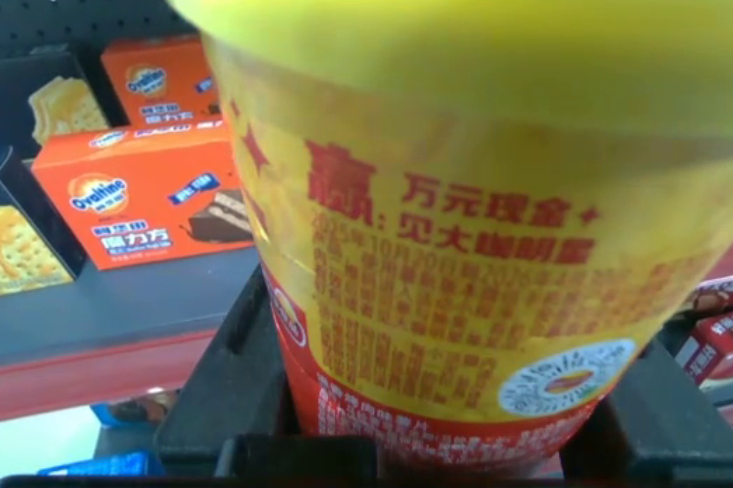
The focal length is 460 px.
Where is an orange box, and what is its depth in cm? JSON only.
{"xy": [139, 184], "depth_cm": 31.2}
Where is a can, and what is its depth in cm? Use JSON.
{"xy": [519, 145], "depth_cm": 3.7}
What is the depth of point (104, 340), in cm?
31.4
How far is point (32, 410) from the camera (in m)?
0.318
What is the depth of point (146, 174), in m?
0.308
